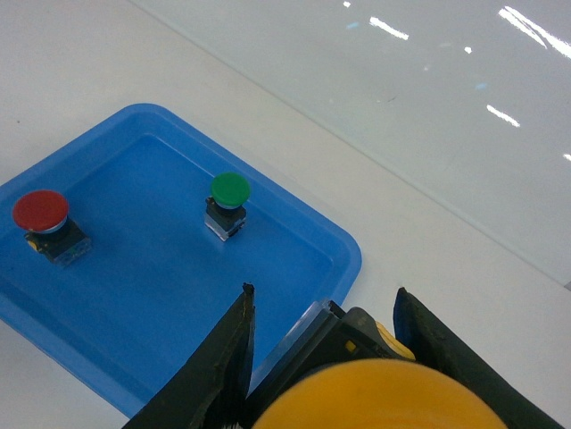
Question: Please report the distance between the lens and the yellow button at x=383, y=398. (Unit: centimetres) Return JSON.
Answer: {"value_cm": 5.8}

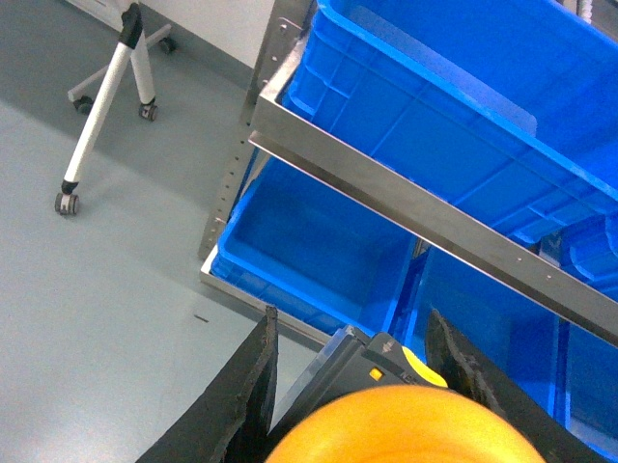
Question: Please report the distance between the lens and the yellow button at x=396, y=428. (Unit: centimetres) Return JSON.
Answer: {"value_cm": 6.3}

